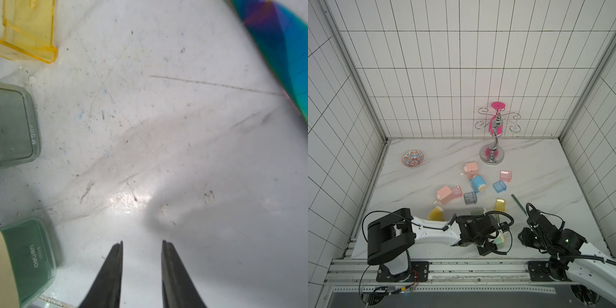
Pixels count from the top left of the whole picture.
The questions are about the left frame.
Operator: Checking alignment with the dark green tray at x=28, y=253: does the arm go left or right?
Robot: left
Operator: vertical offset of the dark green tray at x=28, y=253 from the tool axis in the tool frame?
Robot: down by 3.3 centimetres
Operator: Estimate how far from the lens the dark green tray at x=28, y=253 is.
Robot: ~13.0 centimetres
